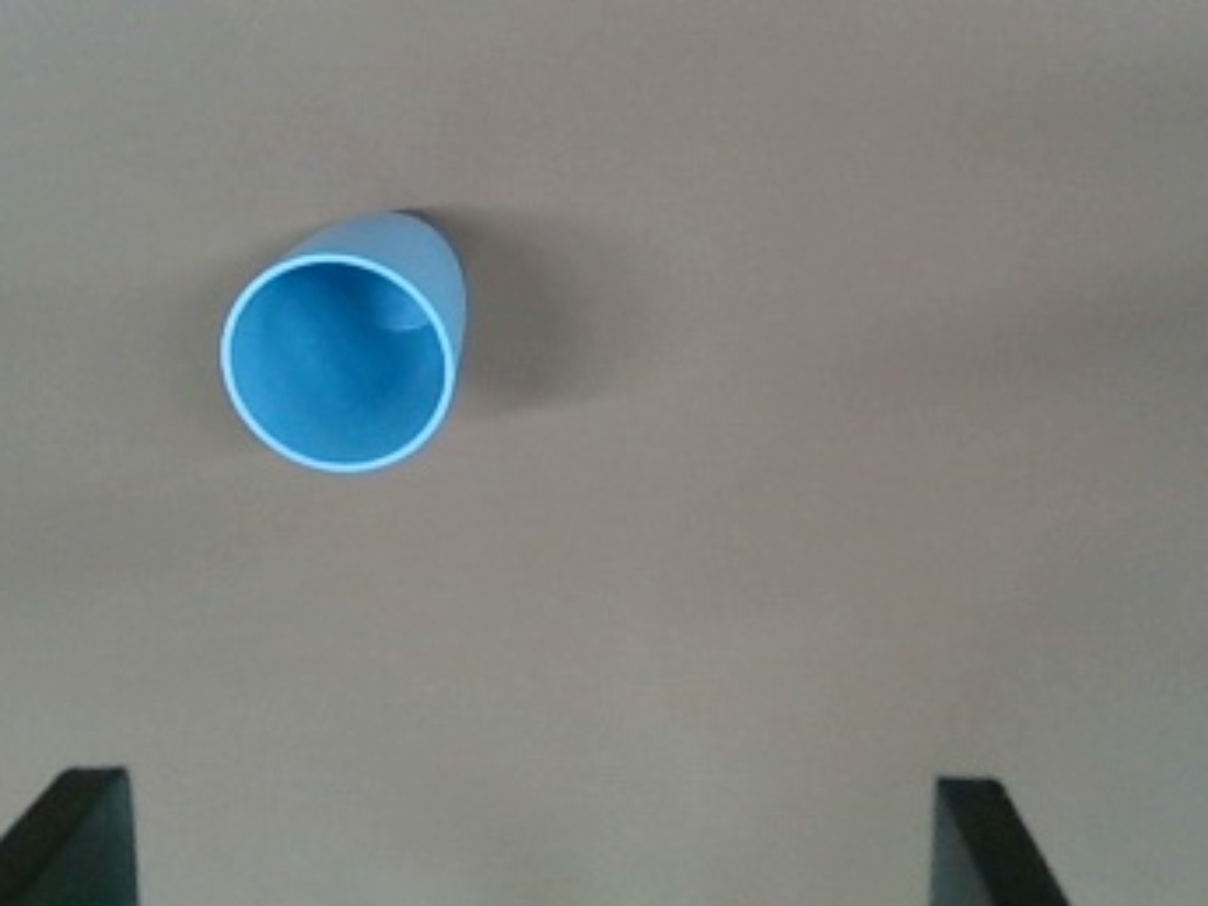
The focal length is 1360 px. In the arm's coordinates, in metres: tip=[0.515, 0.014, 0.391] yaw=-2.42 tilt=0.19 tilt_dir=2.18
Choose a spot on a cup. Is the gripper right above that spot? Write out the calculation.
Cup: at (341, 344)
Going straight down, the gripper lands at: (619, 174)
Error right in the picture ≈ -0.107 m
Error up in the picture ≈ -0.060 m
Picture right, in the arm's axes = (cos(yaw), sin(yaw)) = (cos(-2.42), sin(-2.42)) = (-0.751, -0.661)
Picture up, in the arm's axes = (-sin(yaw), cos(yaw)) = (0.661, -0.751)
Move = error right × picture right + error up × picture up = -0.107 × (-0.751, -0.661) + (-0.060) × (0.661, -0.751) = (0.041, 0.116) m
Goal = tip + move = (0.515, 0.014) + (0.041, 0.116) = (0.556, 0.130) m
Length of the move = √(0.041² + 0.116²) = 0.123 m
Lined up (within 0.02 m)? 0.123 ≥ 0.02, so no
